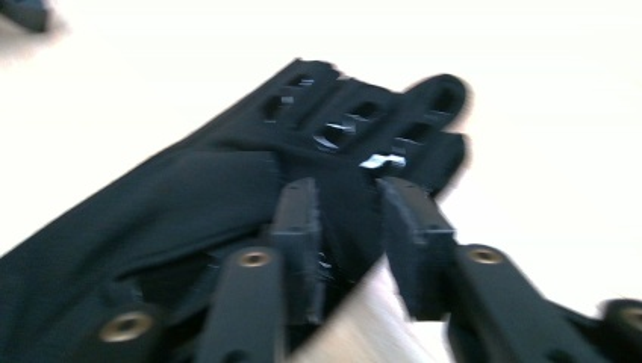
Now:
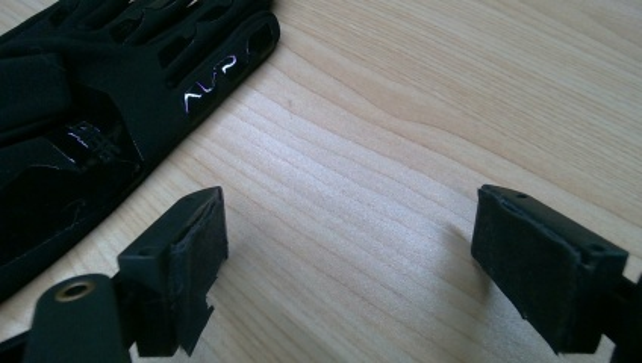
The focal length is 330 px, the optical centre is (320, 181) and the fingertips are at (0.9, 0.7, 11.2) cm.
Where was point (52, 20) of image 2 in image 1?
[265, 111]
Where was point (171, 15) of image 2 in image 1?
[372, 127]
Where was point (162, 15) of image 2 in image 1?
[368, 128]
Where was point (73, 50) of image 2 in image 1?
[288, 152]
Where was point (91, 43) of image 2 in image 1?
[302, 147]
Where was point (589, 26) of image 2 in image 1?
out of view
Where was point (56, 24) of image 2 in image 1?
[269, 118]
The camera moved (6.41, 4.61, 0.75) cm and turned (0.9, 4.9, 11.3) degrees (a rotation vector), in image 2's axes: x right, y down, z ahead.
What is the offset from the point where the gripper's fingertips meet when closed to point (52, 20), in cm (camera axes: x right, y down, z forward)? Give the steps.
Match in image 1: (265, 111)
Lens distortion: small
With the camera's turn undone = (265, 111) rotated by (-0.9, -4.9, -11.3) degrees = (223, 130)
Parallax in x = 223 − 52 = 171 px
Pixels from centre = 223 − 320 = -97 px
Depth = (focal length × move right − pixels from centre × move ahead) / parallax = (330 × 6.41 − (-97) × 0.75) / 171 = (2115.3 − (-72.75)) / 171 = 2188.05 / 171 = 12.8 cm
Right of the camera = (x − centre x) × depth / focal length = (52 − 320) × 12.8 / 330 = -10.4 cm
Down from the camera = (y − centre y) × depth / focal length = (20 − 181) × 12.8 / 330 = -6.2 cm
From the fingertips = (right, down, depth) − fingertips = (-10.4, -6.2, 12.8) − (0.9, 0.7, 11.2) = (-11.3, -6.9, 1.6) cm
Is that point where the fingertips would close? no
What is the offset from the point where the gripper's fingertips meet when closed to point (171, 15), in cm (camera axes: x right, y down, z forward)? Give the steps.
Match in image 1: (372, 127)
Lens distortion: small
With the camera's turn undone = (372, 127) rotated by (-0.9, -4.9, -11.3) degrees = (333, 126)
Parallax in x = 333 − 171 = 162 px
Pixels from centre = 333 − 320 = 13 px
Depth = (focal length × move right − pixels from centre × move ahead) / parallax = (330 × 6.41 − 13 × 0.75) / 162 = (2115.3 − 9.75) / 162 = 2105.55 / 162 = 13.0 cm
Right of the camera = (x − centre x) × depth / focal length = (171 − 320) × 13.0 / 330 = -5.9 cm
Down from the camera = (y − centre y) × depth / focal length = (15 − 181) × 13.0 / 330 = -6.5 cm
From the fingertips = (right, down, depth) − fingertips = (-5.9, -6.5, 13.0) − (0.9, 0.7, 11.2) = (-6.8, -7.2, 1.8) cm
Is that point where the fingertips would close? no
